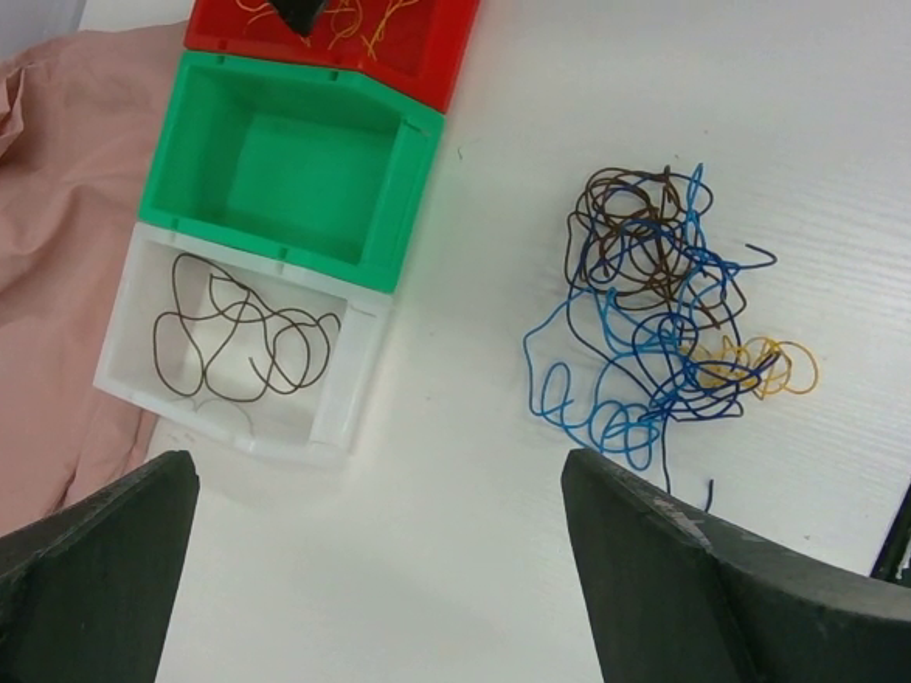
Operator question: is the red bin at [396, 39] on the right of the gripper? yes
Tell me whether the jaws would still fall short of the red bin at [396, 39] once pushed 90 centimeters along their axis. no
